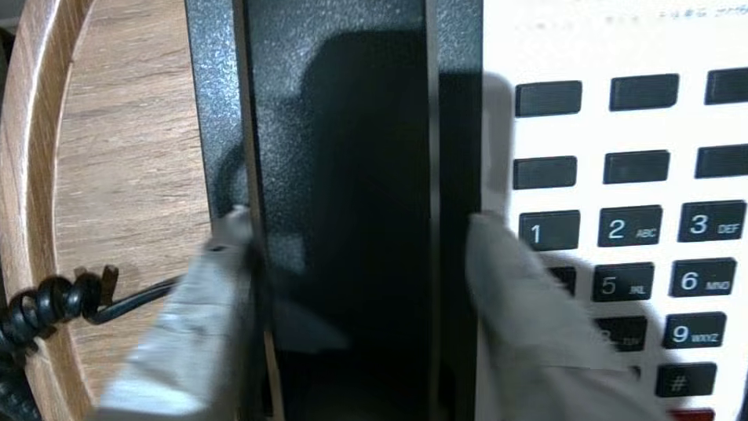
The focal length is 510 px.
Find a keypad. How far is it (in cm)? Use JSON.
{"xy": [702, 276], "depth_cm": 15.0}
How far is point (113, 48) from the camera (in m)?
0.178
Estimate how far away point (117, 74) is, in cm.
18.0
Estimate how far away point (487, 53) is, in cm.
14.0
